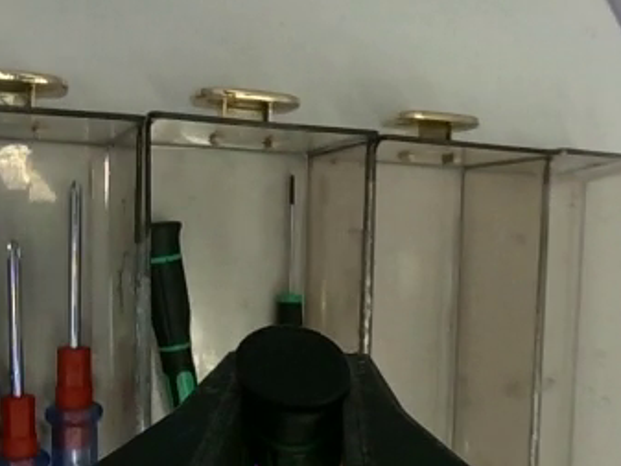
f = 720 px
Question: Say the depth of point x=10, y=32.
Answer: Estimated at 11 in.

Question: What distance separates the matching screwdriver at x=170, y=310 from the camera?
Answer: Approximately 11 in.

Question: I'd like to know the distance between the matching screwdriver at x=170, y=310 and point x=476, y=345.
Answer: I get 6 in.

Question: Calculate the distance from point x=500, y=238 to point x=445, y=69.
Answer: Roughly 3 in in a straight line.

